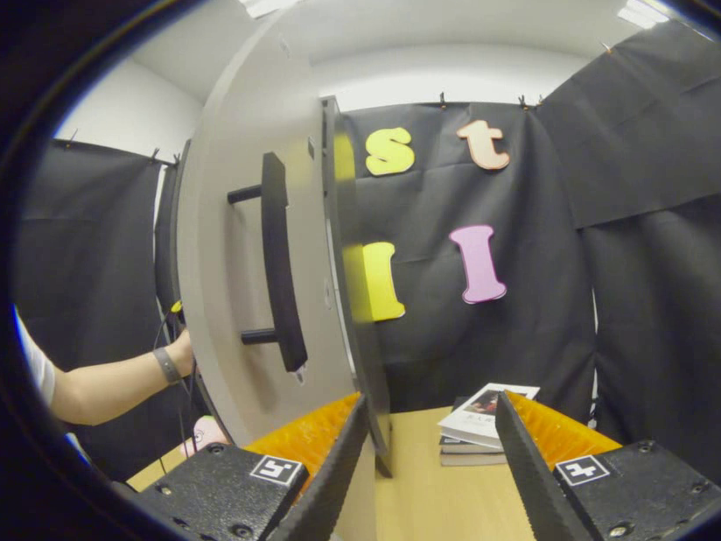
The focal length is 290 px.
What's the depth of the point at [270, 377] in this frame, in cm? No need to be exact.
17 centimetres
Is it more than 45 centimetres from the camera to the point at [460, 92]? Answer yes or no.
yes
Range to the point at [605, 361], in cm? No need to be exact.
68 centimetres
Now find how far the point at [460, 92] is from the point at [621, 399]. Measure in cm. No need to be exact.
164 centimetres
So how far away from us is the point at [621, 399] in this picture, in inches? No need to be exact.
23 inches
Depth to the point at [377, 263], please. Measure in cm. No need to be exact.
94 centimetres
